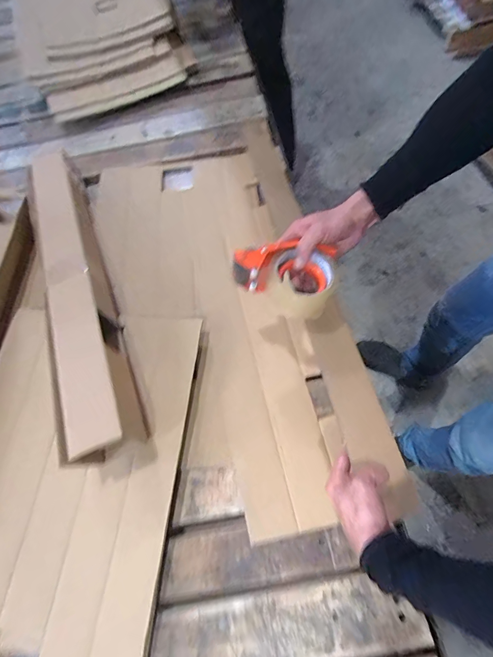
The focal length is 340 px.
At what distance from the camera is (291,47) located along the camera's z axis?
5.249ft

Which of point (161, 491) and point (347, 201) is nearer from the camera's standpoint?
point (347, 201)

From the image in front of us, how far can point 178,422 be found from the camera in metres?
0.561

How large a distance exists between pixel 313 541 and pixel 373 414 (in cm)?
20.7

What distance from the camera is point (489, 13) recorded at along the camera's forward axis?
5.227 ft

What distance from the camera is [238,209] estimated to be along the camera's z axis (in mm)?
861

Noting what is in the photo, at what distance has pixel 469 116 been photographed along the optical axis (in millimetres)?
404

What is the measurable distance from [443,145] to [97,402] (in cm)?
58.2

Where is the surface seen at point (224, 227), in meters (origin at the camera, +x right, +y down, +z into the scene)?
(-0.055, -0.255, 0.865)

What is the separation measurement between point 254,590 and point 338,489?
22.1cm

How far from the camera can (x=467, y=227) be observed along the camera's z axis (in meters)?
1.334

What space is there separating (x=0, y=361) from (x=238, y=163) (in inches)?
26.34

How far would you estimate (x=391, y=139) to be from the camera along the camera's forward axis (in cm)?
160.3

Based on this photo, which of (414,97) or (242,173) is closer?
(242,173)

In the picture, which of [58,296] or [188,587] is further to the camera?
[58,296]

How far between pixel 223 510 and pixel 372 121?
1.791m

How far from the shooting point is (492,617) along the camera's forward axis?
280 mm

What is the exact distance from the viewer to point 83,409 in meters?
0.498

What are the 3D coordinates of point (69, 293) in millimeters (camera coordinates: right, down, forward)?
(-309, -62, 596)

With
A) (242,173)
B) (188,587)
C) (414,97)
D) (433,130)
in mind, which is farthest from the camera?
(414,97)

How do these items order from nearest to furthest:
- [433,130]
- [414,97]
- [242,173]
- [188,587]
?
[433,130] → [188,587] → [242,173] → [414,97]

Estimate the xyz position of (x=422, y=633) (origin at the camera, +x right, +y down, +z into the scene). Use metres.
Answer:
(0.236, 0.408, 0.456)

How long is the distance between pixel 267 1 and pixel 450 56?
4.077ft
